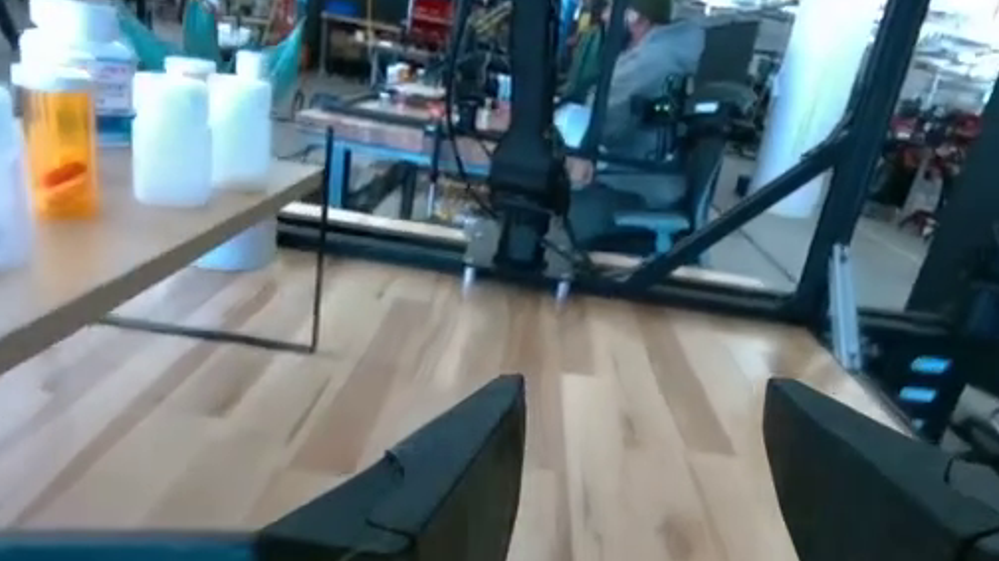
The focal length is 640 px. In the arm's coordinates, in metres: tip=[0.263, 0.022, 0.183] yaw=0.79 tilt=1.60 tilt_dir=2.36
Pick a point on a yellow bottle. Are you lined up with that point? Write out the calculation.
Yellow bottle: at (60, 121)
Where the gripper would land if lowered vertically: below the picture
Gap right in the picture: about -0.241 m
Gap up in the picture: about 0.181 m
Picture right, in the arm's axes = (cos(yaw), sin(yaw)) = (cos(0.79), sin(0.79)) = (0.704, 0.710)
Picture up, in the arm's axes = (-sin(yaw), cos(yaw)) = (-0.710, 0.704)
Move = gap right * picture right + gap up * picture up = -0.241 * (0.704, 0.710) + 0.181 * (-0.710, 0.704) = (-0.298, -0.044) m
Goal = tip + move = (0.263, 0.022) + (-0.298, -0.044) = (-0.035, -0.022) m
Distance to move = sqrt((-0.298)^2 + (-0.044)^2) = 0.301 m
Lined up (within 0.02 m)? 0.301 >= 0.02, so no
